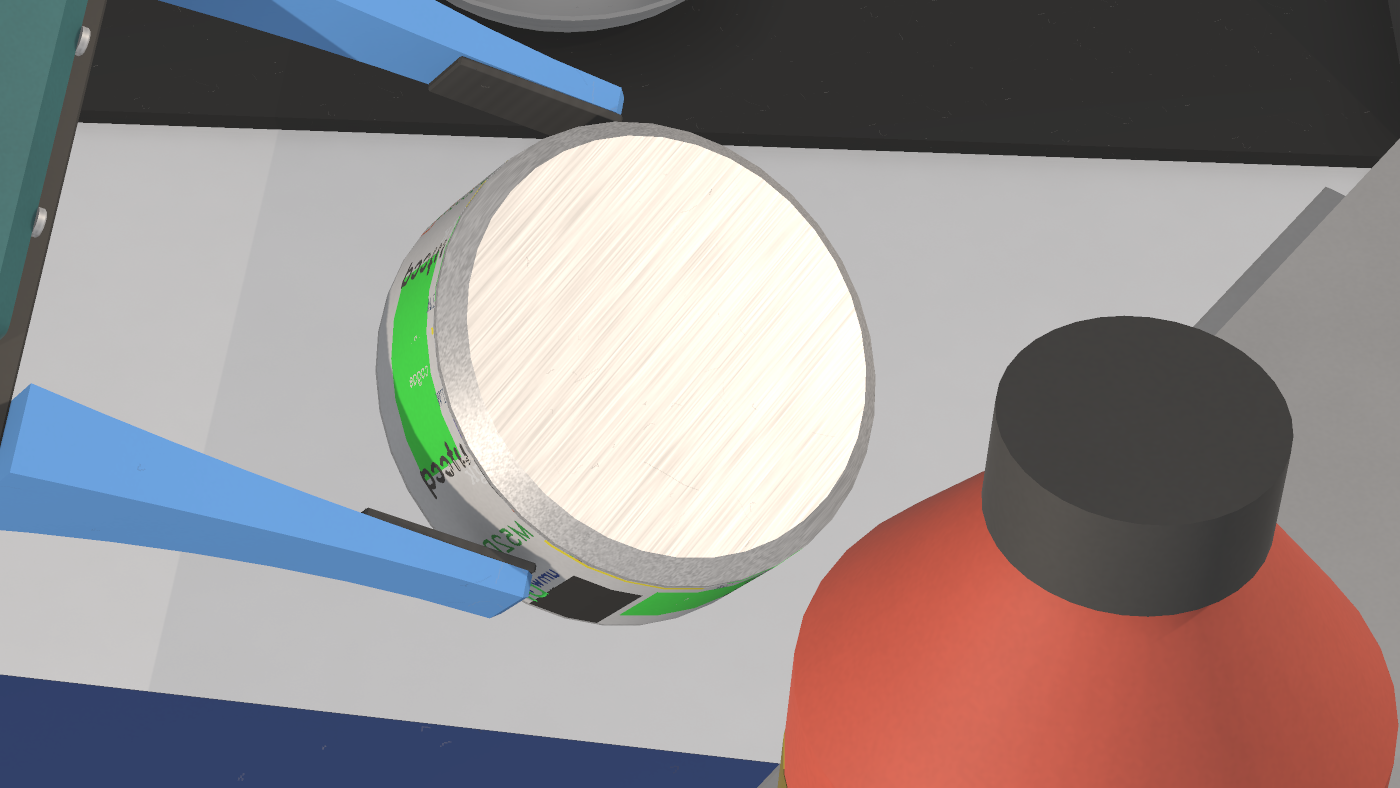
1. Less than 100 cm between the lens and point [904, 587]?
yes
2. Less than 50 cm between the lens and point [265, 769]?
no
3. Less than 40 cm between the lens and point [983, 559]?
no
